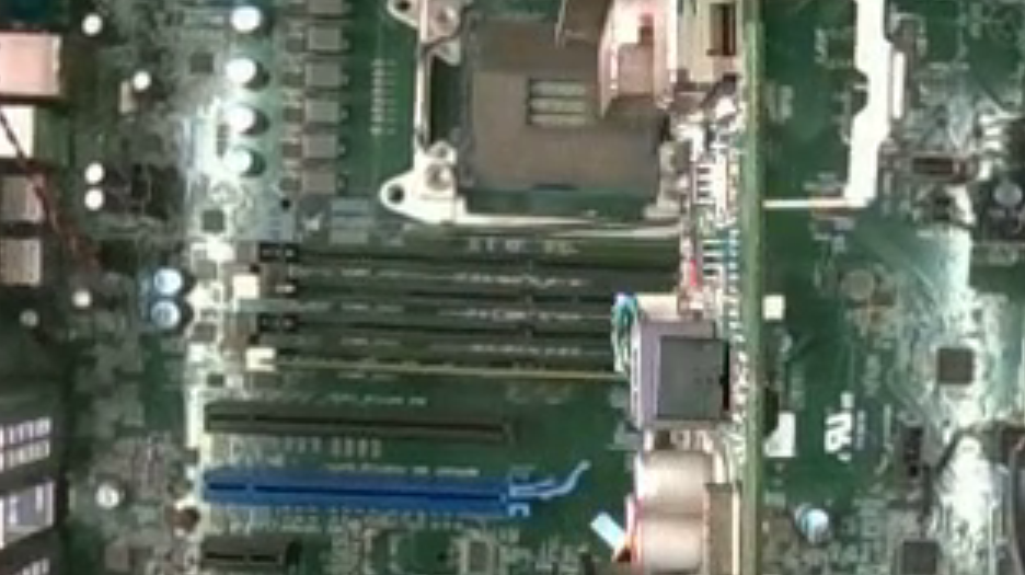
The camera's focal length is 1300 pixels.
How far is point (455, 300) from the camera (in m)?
0.383
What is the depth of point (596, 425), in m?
0.385
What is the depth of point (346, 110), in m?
0.381
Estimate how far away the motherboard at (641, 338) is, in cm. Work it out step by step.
Real size: about 29.5 cm
Endpoints: (23, 320), (1018, 350)
Size in the image = sqrt((1018 - 23)^2 + (350 - 320)^2) = 995 px
Distance from the camera = focal length * real size / size in the image = 1300 * 29.5 / 995 = 38.5 cm
